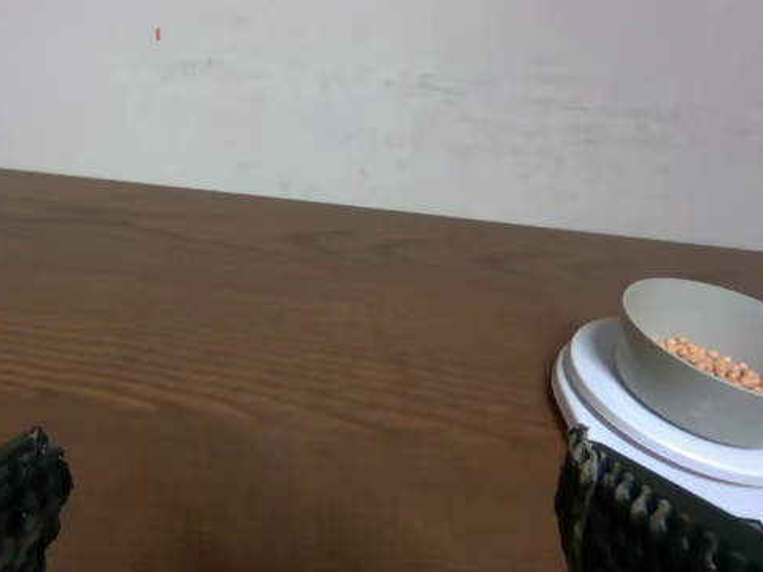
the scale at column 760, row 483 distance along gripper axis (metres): 0.13
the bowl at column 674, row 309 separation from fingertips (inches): 14
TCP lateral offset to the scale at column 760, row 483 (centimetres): right 24
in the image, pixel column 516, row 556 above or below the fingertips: below
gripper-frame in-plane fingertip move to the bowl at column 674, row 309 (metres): right 0.24, down 0.09
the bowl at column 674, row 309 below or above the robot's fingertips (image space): above
